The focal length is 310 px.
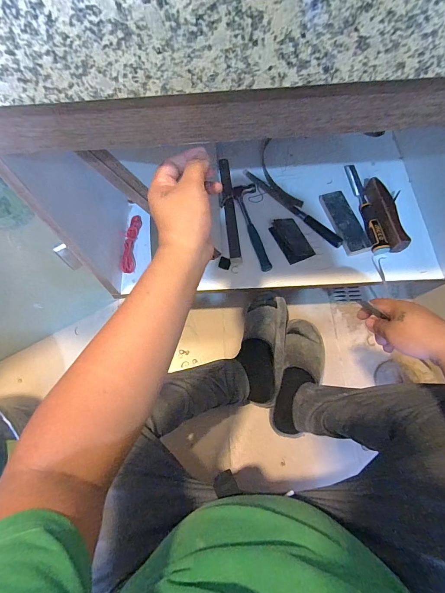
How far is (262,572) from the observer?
250 mm

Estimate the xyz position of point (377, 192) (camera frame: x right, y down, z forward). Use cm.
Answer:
(38.5, -25.8, 77.6)

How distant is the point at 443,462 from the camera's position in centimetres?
37.5

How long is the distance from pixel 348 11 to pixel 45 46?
0.719ft

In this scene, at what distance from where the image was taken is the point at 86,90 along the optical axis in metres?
0.260

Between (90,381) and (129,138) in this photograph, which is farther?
(129,138)

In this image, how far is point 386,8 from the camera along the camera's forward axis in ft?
0.713

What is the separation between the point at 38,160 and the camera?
42.2 cm

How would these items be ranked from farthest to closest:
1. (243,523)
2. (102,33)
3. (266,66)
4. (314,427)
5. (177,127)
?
(314,427) > (177,127) > (243,523) > (266,66) > (102,33)

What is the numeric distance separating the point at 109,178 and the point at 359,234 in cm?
58.6

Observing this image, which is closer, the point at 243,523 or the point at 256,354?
the point at 243,523

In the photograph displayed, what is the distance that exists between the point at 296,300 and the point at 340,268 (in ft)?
0.591

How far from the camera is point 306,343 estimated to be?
78.0 cm

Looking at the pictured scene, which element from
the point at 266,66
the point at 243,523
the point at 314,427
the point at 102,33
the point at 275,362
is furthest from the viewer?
the point at 275,362

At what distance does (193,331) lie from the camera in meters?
0.865

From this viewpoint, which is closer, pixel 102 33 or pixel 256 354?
pixel 102 33

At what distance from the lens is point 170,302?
1.012 ft

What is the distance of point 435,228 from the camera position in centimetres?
74.9

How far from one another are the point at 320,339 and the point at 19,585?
0.749 metres

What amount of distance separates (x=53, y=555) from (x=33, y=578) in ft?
0.047

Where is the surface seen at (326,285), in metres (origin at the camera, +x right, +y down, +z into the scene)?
(0.259, -0.029, 0.776)

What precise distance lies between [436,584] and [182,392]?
448 millimetres

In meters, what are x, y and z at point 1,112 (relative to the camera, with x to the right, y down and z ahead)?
(-0.220, -0.183, 0.311)
